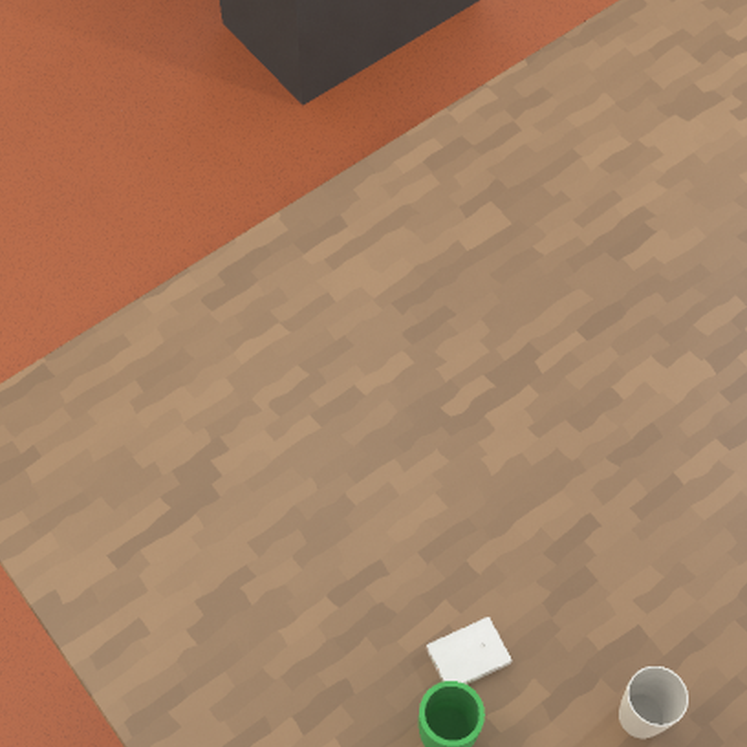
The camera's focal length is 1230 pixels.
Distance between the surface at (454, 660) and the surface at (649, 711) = 17.4 cm
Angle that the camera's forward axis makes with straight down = 29°
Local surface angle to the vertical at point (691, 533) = 90°
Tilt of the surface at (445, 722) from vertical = 90°
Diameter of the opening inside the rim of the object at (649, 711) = 4.7 cm
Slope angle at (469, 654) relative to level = 1°
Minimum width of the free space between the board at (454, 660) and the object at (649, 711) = 10.0 cm
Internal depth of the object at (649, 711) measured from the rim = 6.9 cm
